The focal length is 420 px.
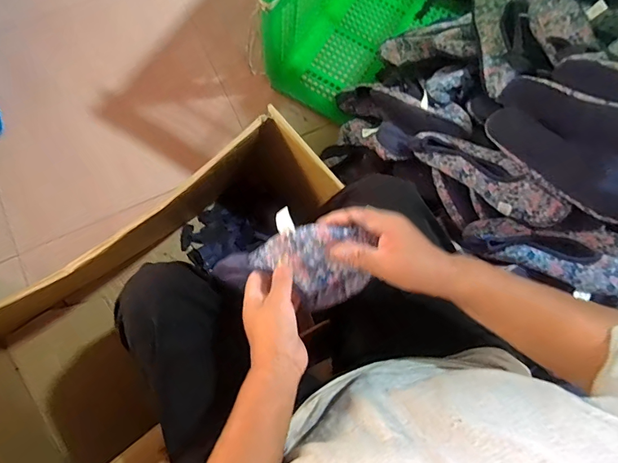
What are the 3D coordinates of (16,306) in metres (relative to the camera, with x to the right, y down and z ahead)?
(-0.587, 0.151, 0.806)

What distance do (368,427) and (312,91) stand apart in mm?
854

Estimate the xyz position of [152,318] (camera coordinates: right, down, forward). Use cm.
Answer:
(-19.0, 10.5, 49.7)

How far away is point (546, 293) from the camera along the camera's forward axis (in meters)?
0.438

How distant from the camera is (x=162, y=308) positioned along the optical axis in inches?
19.66

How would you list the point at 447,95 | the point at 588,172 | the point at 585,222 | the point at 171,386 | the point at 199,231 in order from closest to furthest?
the point at 171,386 < the point at 588,172 < the point at 585,222 < the point at 447,95 < the point at 199,231

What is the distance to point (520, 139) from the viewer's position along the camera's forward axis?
724mm

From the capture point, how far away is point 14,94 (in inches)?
39.84

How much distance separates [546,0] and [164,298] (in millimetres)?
794

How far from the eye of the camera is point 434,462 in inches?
11.58

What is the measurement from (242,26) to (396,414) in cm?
99.4

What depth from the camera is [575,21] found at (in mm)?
735

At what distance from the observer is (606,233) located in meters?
0.703

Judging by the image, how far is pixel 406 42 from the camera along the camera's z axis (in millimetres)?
914

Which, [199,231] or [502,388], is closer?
[502,388]

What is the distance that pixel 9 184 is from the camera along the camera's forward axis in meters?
0.981

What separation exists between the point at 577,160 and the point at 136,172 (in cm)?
90.1

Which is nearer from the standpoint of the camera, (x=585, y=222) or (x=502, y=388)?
(x=502, y=388)

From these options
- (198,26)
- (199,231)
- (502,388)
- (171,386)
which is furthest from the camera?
(198,26)

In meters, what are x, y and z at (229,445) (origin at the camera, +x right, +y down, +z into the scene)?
(-0.077, 0.205, 0.399)

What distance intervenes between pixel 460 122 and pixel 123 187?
0.768 m

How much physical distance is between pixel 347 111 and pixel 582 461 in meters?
0.894

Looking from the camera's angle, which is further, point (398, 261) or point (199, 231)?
point (199, 231)
